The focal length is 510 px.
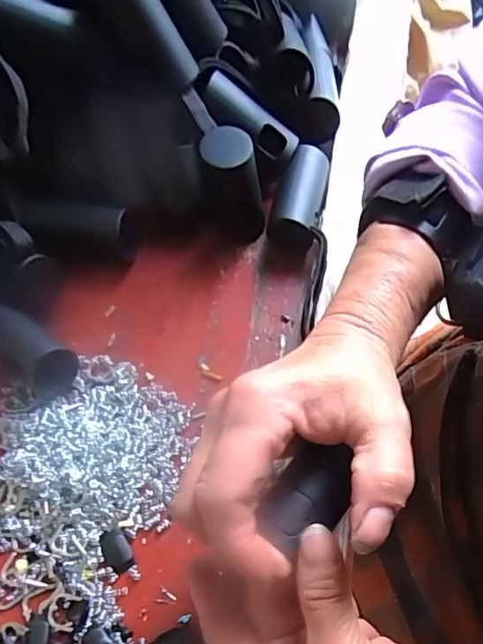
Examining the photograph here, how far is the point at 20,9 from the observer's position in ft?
1.154

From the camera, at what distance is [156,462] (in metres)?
0.299

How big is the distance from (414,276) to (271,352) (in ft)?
0.400

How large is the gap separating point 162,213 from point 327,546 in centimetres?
27.4

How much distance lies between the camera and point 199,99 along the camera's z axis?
0.362 meters

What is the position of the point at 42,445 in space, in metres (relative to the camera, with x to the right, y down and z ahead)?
(-0.111, 0.078, 0.309)

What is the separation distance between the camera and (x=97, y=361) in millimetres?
345

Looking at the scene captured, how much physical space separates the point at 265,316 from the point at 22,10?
0.194 meters

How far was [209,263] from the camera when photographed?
14.99 inches

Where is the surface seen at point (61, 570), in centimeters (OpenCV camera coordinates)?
(-9.7, 13.9, 27.2)

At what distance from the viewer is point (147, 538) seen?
0.278 meters

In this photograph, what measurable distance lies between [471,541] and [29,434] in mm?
258

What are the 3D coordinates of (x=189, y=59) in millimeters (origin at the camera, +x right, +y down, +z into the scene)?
(-22, -137, 364)

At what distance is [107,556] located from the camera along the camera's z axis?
274 millimetres

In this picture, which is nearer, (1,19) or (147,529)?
(147,529)

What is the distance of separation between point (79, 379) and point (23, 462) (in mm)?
59

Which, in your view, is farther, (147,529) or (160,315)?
(160,315)

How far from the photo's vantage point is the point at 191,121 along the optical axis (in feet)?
1.194

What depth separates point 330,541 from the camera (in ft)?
0.565
